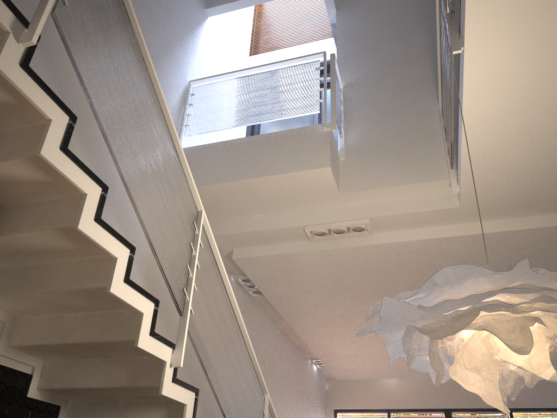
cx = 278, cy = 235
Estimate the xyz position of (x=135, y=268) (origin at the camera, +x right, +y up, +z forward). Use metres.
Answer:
(-1.18, -0.27, 3.98)

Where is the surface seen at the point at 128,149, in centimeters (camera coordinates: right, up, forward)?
(-74, 42, 237)

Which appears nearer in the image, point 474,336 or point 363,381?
point 474,336

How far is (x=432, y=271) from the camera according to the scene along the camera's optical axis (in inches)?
209

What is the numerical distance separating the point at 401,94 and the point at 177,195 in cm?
313

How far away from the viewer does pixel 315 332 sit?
24.1ft

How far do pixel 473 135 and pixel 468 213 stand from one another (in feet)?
3.64

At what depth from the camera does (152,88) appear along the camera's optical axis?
2.66 metres

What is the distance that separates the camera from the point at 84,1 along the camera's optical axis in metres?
2.16

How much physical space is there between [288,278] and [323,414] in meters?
5.33

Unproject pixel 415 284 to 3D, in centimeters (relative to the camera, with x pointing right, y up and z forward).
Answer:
(160, -58, 562)

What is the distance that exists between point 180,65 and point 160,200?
3112 mm

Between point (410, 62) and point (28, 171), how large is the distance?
4.27 m

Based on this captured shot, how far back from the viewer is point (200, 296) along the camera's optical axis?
295cm

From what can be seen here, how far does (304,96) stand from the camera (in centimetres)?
470

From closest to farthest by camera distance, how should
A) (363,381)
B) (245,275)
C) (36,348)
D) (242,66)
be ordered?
(36,348), (245,275), (242,66), (363,381)

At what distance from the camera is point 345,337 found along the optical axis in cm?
747

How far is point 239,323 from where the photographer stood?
3.54 metres

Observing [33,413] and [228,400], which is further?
[228,400]

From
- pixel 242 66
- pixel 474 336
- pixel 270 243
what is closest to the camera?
pixel 474 336

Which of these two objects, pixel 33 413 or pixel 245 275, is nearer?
pixel 33 413

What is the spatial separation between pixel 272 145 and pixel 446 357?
9.33 feet

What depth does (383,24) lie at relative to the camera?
5579 mm
